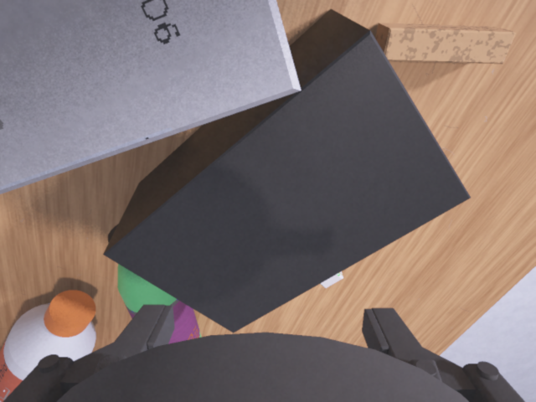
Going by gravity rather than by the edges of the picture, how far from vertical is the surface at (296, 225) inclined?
90°
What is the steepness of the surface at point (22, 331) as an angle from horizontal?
73°
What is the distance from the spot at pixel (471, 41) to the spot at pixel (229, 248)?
151 millimeters
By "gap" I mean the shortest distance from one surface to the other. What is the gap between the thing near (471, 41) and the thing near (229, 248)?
5 millimeters
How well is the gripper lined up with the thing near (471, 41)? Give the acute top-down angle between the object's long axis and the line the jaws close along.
2°
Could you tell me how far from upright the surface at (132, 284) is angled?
69°
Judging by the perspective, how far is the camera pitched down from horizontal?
55°
